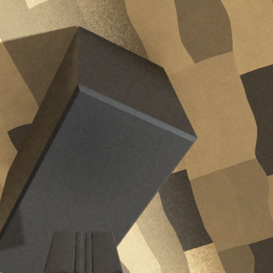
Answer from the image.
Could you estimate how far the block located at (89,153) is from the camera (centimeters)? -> 13.7cm
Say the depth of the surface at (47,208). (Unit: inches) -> 5.8in
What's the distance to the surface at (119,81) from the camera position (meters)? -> 0.146m
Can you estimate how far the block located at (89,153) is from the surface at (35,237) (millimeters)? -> 45mm
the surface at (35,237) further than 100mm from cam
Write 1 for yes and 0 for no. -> 1
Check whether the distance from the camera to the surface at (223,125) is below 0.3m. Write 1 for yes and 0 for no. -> 1
